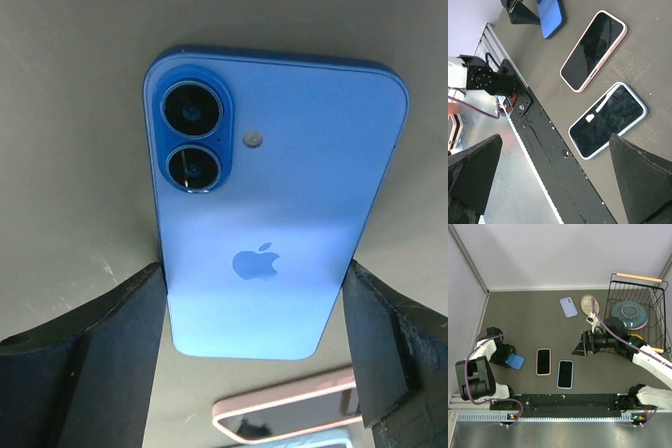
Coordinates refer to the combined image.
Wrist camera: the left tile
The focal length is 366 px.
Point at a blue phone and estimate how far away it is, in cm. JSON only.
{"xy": [270, 233], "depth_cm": 12.7}
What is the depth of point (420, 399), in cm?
7.6
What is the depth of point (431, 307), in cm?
20.5
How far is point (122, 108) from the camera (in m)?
0.105
